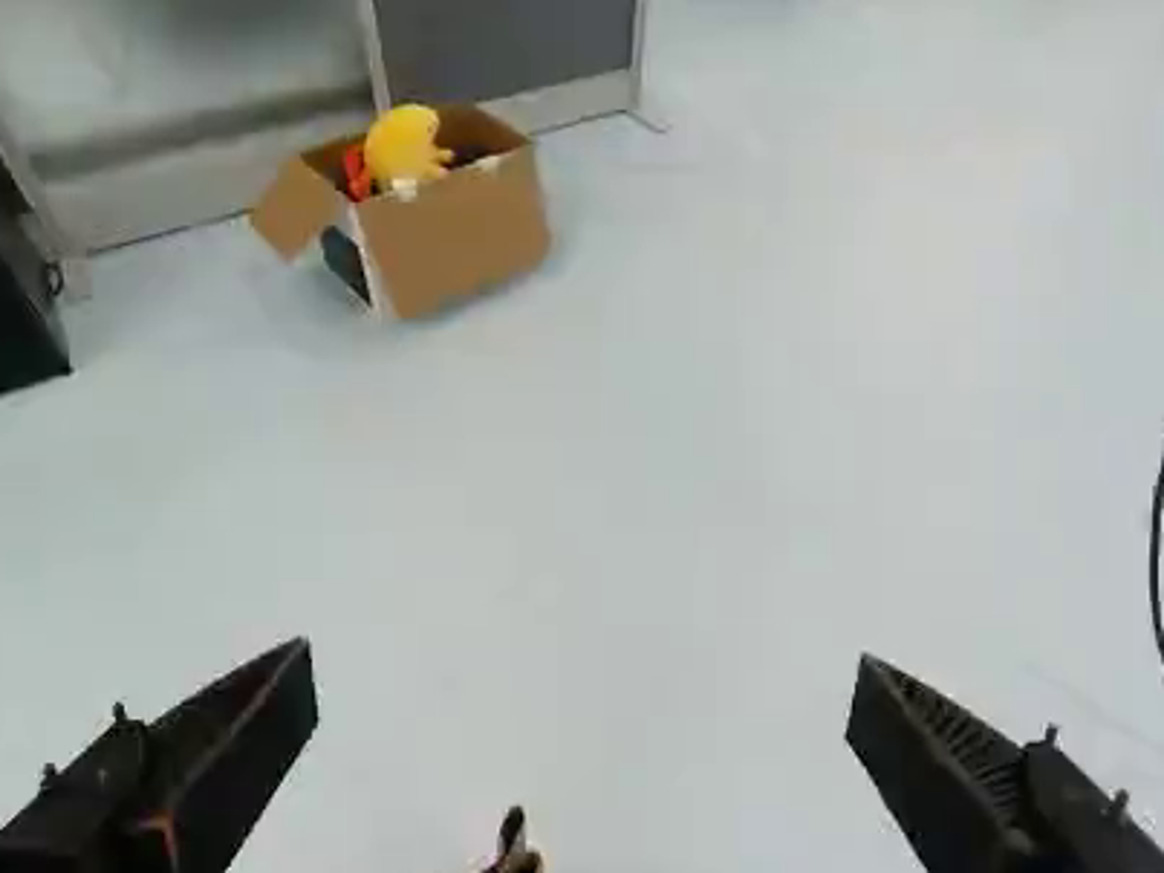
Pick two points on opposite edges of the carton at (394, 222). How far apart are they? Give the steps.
Actual size ≈ 60.6 cm
Edges: (281, 256), (538, 180)
Size in pixels = sqrt((538 - 281)^2 + (256 - 180)^2) = 268 px
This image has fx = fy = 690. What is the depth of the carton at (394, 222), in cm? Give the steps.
Distance = focal length * actual size / size in pixels = 690 * 60.6 / 268 = 156.0 cm
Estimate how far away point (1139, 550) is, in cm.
122.9
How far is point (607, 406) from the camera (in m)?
1.48
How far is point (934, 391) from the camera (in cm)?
151.0
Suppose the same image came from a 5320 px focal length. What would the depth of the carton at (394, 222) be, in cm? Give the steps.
Distance = focal length * actual size / size in pixels = 5320 * 60.6 / 268 = 1203.0 cm
